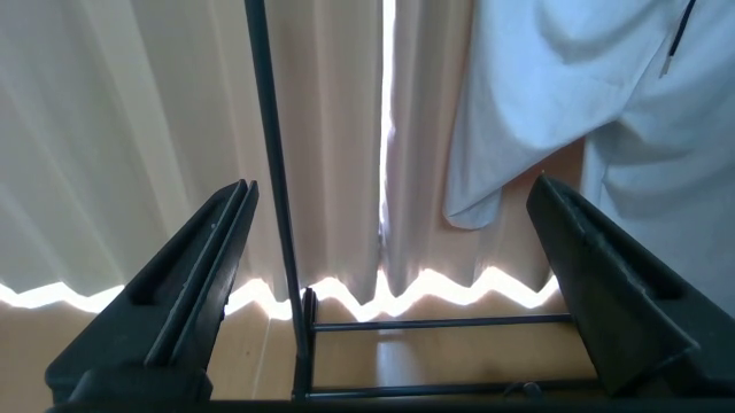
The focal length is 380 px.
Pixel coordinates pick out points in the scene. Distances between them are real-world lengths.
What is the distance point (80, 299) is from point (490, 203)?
3.364 ft

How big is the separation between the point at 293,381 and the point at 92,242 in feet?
1.80

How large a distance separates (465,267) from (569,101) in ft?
1.68

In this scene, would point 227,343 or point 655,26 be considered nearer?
point 655,26

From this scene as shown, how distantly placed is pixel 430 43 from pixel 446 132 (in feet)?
0.53

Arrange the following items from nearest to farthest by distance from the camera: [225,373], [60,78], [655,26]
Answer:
1. [655,26]
2. [60,78]
3. [225,373]

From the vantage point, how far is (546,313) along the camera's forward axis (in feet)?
2.93

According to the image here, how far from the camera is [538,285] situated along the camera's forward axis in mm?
924

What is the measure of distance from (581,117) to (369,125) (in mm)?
335

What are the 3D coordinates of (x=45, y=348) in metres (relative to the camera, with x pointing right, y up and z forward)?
(-0.732, -0.333, 0.861)

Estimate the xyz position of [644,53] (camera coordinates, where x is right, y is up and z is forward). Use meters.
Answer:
(0.325, 0.174, 0.428)

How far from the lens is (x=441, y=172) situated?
0.75 meters

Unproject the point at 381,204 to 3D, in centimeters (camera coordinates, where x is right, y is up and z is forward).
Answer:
(4.0, 0.0, 79.9)

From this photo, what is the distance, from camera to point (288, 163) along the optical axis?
74.1 cm

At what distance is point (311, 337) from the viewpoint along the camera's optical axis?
849 millimetres

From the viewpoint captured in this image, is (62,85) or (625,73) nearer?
(625,73)

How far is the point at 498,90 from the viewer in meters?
0.54

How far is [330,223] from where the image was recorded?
2.838 ft

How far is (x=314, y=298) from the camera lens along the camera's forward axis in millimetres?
956

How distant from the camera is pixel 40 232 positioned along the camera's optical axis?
82.8 cm

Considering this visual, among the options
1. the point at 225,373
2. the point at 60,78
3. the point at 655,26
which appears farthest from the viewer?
the point at 225,373

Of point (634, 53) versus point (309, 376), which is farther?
point (309, 376)

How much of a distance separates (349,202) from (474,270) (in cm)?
37.0
